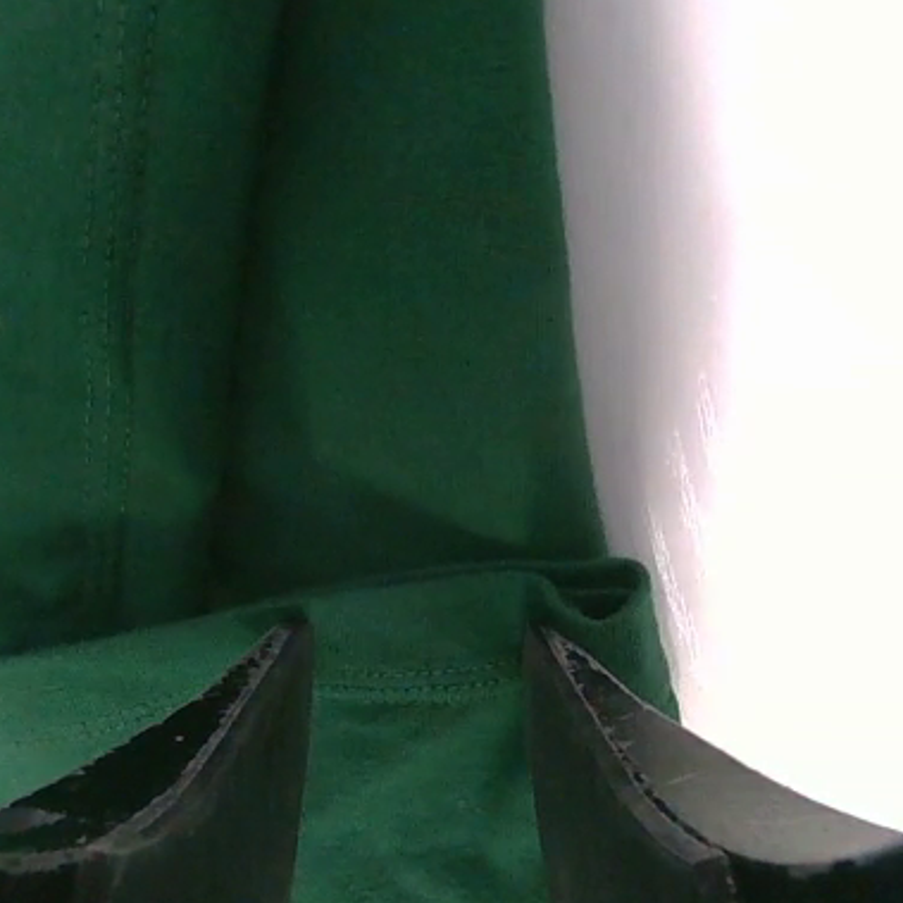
The arm's lateral step to align the jaws with the green cloth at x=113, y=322 is 44 mm to the left.
Looking down the gripper's axis, the fingertips are behind the green cloth by 28 mm.
